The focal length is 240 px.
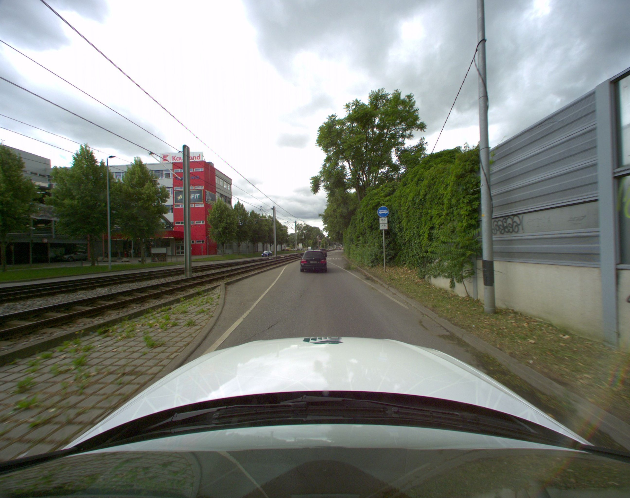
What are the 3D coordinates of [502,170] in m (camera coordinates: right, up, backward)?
(3.90, 1.62, -5.02)

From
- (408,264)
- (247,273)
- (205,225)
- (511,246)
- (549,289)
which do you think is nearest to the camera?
(549,289)

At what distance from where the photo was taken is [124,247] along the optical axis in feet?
187

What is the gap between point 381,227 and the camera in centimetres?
1271

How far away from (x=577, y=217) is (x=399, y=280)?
6.29 m

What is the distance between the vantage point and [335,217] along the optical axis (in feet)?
112

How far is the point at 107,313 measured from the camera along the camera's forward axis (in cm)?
555

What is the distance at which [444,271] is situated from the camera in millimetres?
7485

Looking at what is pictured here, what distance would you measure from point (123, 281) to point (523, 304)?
14.7 meters

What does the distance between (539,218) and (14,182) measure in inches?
1272

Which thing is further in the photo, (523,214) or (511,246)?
(511,246)

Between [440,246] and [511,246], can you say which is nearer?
[511,246]

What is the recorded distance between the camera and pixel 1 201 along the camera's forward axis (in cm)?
1757

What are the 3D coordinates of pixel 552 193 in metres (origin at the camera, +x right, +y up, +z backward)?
(3.92, 0.89, -3.97)

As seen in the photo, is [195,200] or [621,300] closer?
[621,300]

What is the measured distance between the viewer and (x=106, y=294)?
8104 millimetres

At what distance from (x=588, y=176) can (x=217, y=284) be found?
10146mm

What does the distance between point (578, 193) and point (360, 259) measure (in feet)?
53.0

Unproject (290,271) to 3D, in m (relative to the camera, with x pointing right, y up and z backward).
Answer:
(-1.94, -1.58, -15.55)

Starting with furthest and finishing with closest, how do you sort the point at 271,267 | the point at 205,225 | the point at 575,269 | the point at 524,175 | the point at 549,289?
the point at 205,225 → the point at 271,267 → the point at 524,175 → the point at 549,289 → the point at 575,269

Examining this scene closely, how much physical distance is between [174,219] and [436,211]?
204ft

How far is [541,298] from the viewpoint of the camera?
13.8 feet

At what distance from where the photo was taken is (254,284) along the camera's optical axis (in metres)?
10.3
